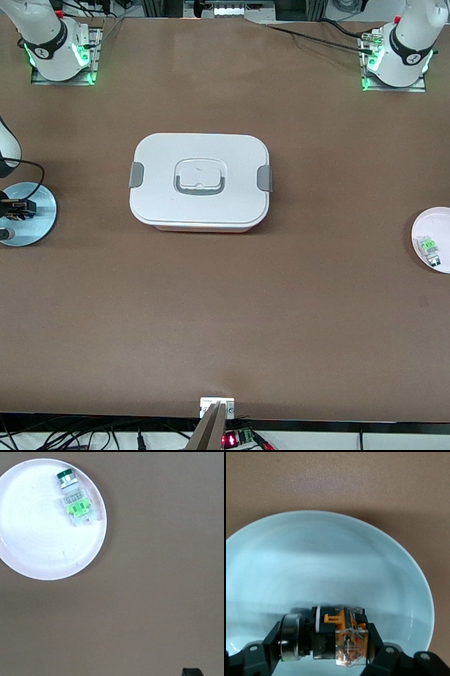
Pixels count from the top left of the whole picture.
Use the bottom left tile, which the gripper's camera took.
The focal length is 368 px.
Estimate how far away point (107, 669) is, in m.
0.61
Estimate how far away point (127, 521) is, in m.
0.56
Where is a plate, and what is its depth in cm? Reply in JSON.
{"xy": [26, 535], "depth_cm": 57.1}
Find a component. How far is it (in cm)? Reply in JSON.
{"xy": [74, 503], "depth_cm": 53.0}
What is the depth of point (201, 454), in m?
0.53
